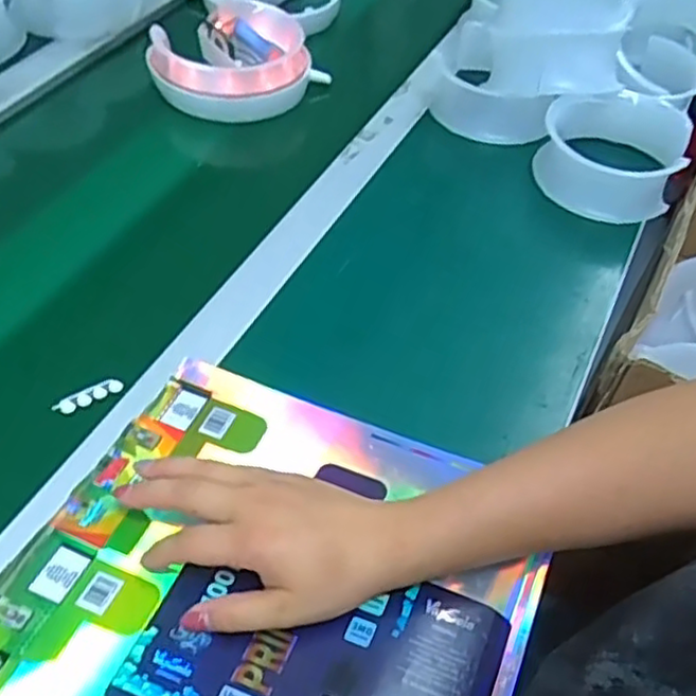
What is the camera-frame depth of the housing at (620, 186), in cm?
67.9
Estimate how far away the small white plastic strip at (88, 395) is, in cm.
51.2
